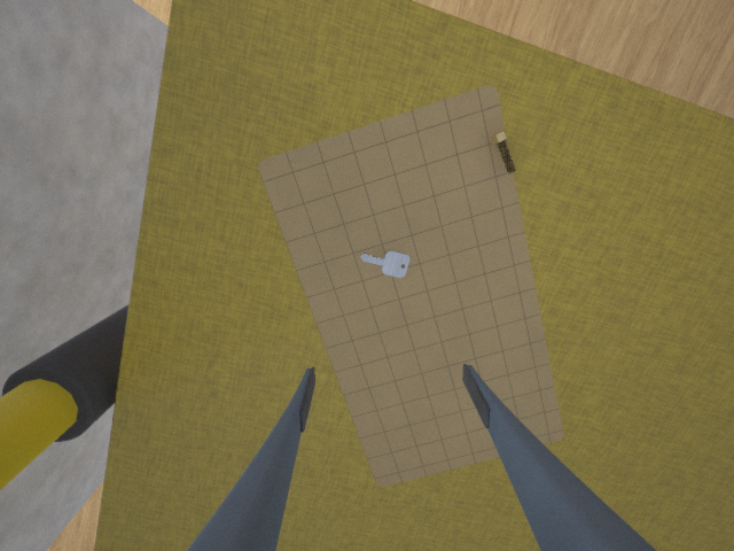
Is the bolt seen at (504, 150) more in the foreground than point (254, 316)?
Yep
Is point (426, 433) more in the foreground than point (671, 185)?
Nope
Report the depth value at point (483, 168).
34.3 cm
